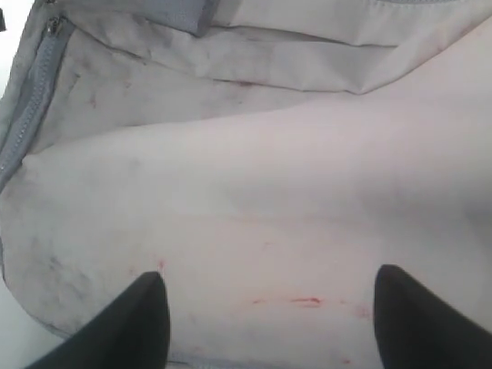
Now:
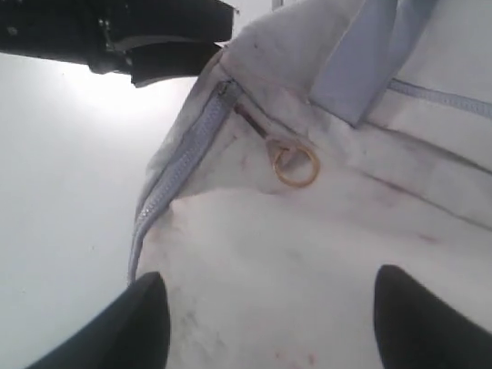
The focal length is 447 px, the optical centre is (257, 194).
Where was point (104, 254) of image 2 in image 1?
hidden
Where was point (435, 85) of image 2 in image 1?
out of view
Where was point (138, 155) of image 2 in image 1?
hidden
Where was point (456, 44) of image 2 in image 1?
out of view
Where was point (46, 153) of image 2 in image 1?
out of view
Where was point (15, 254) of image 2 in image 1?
out of view
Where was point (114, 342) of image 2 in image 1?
on the gripper
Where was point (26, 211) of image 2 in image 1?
out of view
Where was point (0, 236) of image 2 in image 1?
out of view
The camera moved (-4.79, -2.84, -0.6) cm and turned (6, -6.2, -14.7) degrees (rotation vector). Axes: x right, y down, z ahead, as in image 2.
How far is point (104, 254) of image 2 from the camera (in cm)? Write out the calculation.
In image 1: hidden, so can't triangulate
Depth ≈ 50.5 cm
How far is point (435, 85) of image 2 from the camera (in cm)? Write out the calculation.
In image 1: out of view, so can't triangulate
Depth ≈ 26.7 cm
